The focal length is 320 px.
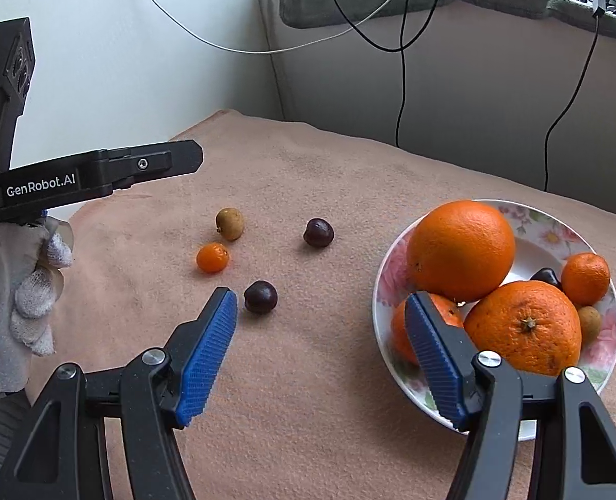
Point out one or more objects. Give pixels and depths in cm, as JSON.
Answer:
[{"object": "plate", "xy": [553, 225], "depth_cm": 19.4}]

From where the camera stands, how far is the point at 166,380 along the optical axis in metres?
0.073

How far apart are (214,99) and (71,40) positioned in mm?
267

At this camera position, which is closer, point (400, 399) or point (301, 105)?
point (400, 399)

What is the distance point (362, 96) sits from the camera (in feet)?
1.522

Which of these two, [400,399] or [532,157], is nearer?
[400,399]

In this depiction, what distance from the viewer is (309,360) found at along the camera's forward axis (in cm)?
20.1

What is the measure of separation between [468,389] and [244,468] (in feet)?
0.499

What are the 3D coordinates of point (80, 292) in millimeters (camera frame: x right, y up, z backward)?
(-235, -51, -266)

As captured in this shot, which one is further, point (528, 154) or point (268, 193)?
point (528, 154)

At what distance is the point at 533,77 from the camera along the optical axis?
0.279 meters

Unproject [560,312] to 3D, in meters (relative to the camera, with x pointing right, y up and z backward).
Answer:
(0.128, -0.037, -0.123)

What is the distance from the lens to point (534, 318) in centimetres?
12.6

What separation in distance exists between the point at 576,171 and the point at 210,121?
565mm

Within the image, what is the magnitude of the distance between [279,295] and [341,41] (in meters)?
0.404

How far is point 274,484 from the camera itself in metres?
0.147

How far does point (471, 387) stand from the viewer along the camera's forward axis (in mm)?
68

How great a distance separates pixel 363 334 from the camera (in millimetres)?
208
